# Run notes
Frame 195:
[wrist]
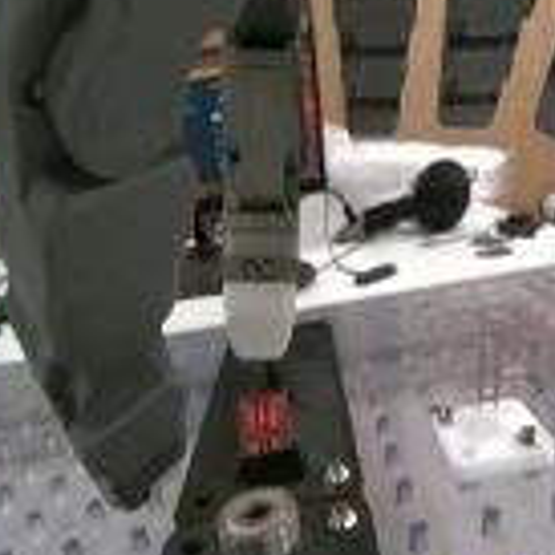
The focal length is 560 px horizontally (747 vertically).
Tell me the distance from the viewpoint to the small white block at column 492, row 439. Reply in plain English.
It's roughly 0.201 meters from the lens.

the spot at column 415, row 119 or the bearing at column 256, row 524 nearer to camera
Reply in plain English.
The bearing at column 256, row 524 is nearer.

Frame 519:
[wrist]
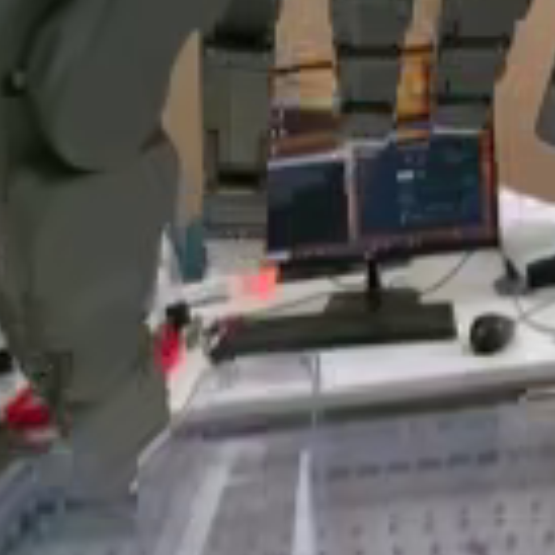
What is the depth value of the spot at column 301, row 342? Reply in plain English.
Estimated at 0.965 meters.

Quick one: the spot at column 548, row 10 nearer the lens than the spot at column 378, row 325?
no

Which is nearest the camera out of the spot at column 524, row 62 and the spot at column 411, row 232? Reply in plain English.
Pretty sure it's the spot at column 411, row 232.

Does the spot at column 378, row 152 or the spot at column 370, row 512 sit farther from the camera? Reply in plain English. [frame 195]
That would be the spot at column 378, row 152.

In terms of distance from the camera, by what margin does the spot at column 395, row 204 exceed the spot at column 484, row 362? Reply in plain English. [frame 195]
The gap is 0.754 meters.

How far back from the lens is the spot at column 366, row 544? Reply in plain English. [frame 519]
Somewhere near 0.347 meters.

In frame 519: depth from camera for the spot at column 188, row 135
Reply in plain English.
About 2.781 meters.

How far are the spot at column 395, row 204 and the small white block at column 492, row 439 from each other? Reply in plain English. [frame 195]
roughly 0.859 meters

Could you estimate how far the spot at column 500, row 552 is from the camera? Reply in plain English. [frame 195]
That's 0.158 meters.

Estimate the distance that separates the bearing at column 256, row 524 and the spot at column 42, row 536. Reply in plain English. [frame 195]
Around 0.108 meters.

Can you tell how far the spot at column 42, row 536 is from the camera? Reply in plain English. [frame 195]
It's 0.216 meters away.

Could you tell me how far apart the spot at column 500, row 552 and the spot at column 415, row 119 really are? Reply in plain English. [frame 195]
About 2.407 meters, straight-line.

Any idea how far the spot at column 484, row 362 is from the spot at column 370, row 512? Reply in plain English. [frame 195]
About 0.135 meters, straight-line.

